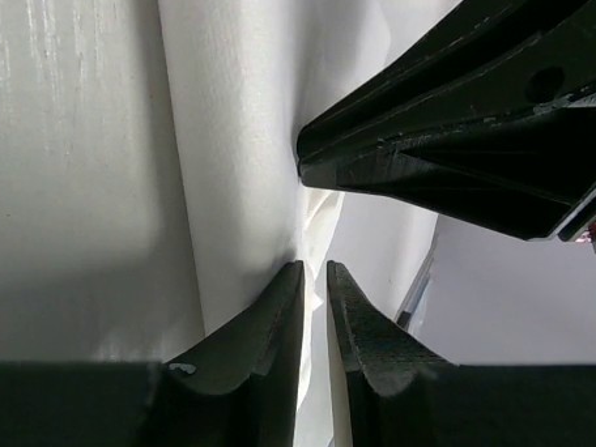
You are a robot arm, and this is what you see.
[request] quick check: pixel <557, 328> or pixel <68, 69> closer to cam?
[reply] pixel <68, 69>
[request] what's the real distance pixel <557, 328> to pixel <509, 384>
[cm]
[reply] 79.4 cm
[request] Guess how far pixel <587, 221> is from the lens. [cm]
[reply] 13.9 cm
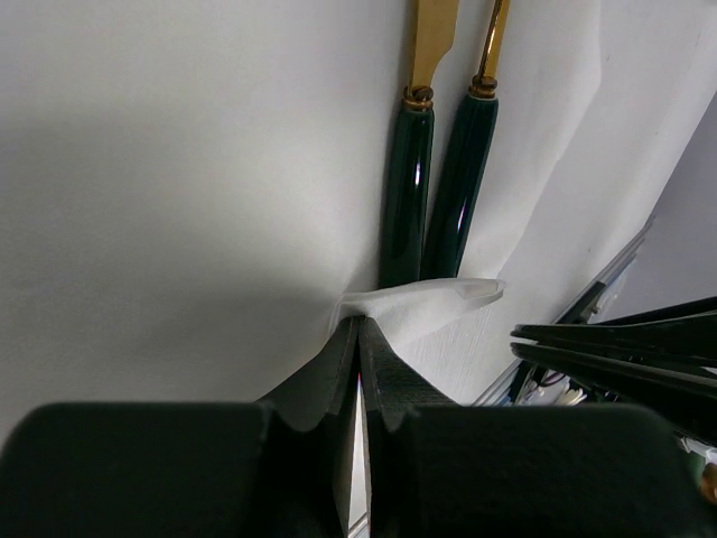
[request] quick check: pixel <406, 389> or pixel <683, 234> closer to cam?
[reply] pixel <406, 389>
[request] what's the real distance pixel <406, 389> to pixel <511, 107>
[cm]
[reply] 11.2 cm
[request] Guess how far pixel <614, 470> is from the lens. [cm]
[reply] 3.0 cm
